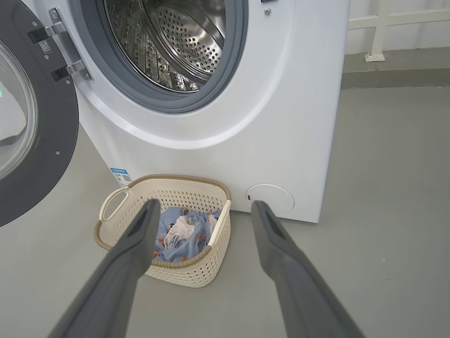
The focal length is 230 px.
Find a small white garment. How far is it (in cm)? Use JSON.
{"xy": [181, 231], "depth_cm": 48.0}
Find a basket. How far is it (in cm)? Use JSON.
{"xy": [199, 194], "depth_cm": 55.6}
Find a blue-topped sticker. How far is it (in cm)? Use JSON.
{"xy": [120, 174], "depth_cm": 68.3}
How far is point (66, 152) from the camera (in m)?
0.48
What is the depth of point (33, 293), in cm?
55.9
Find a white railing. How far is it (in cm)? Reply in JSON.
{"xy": [385, 19], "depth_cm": 80.1}
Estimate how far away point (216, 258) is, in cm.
43.8
